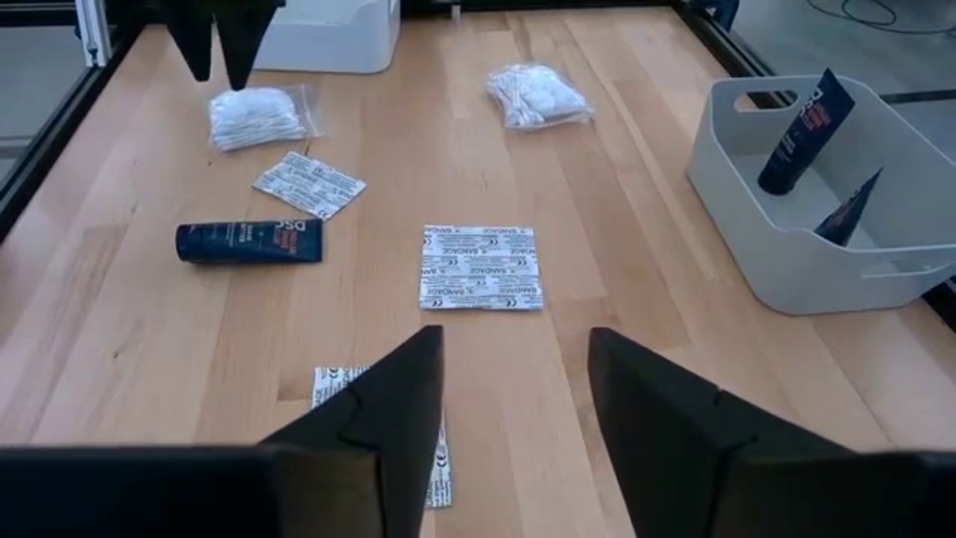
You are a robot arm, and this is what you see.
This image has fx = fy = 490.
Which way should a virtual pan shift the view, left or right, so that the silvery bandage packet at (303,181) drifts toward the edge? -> right
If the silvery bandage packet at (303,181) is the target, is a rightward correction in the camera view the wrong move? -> yes
